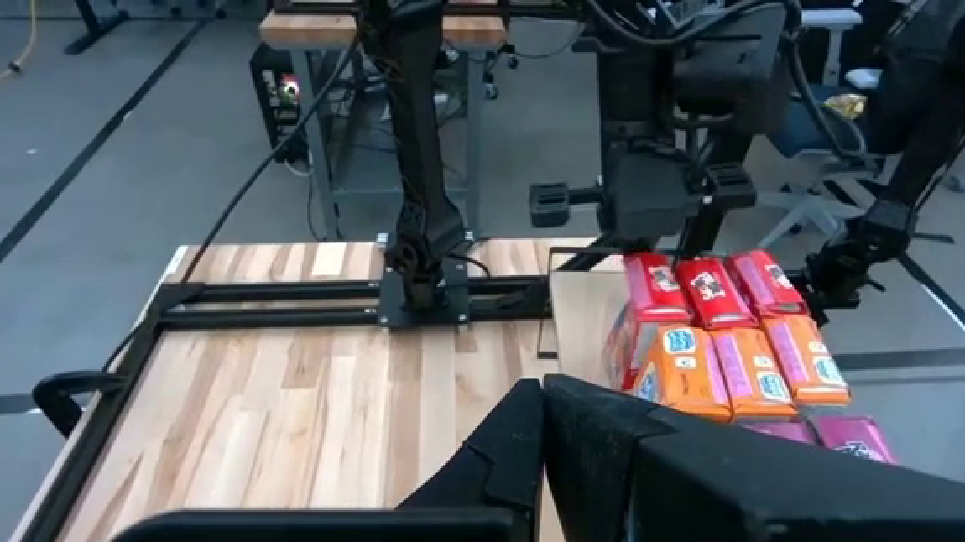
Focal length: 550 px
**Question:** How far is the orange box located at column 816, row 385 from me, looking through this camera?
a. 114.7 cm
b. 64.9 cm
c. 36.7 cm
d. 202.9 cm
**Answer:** c

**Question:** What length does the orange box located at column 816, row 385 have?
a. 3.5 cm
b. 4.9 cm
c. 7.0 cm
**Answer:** c

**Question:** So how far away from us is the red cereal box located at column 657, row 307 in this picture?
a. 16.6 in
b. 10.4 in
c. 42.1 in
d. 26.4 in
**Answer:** a

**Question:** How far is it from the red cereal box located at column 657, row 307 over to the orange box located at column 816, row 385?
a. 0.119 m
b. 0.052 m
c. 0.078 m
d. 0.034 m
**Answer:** a

